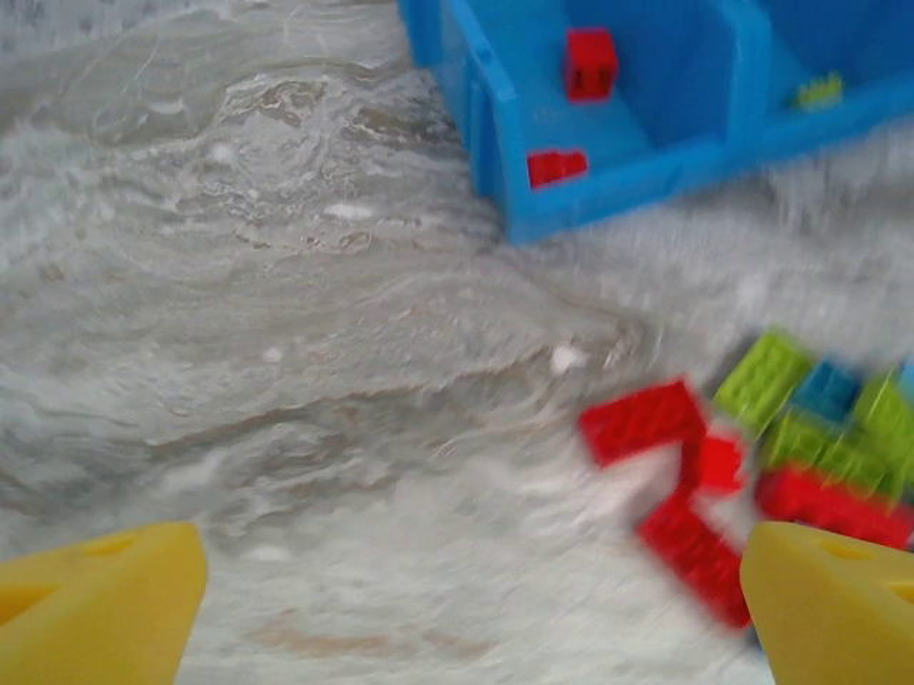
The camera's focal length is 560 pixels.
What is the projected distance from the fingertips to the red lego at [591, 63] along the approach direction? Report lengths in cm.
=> about 37.7 centimetres
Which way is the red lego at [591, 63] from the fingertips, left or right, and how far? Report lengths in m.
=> right 0.086 metres
